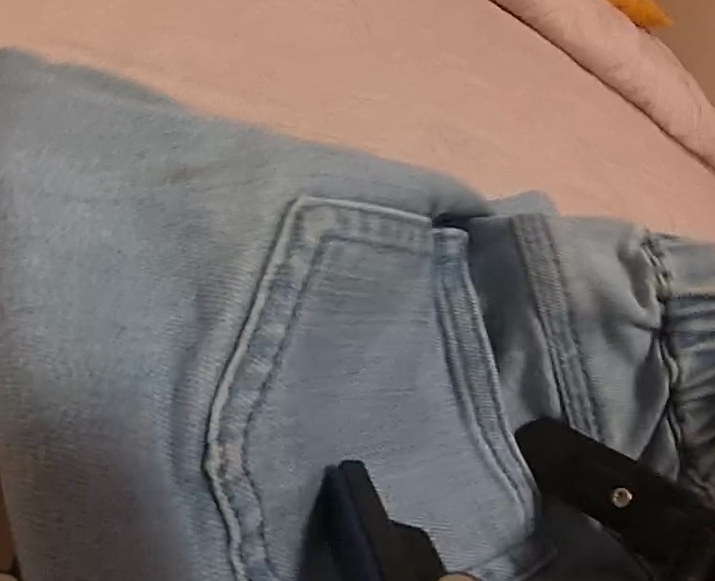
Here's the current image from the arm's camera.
1. How far back from the lens is the surface at 110,454?
8.5 cm
2. If I drew a straight line from the light-blue jeans @ 133,305 to the surface at 592,144, how long would it be? Answer absent if you can't see it.
42.6 cm
3. how much deeper in the frame is the surface at 484,103 than the surface at 27,499
25.9 cm
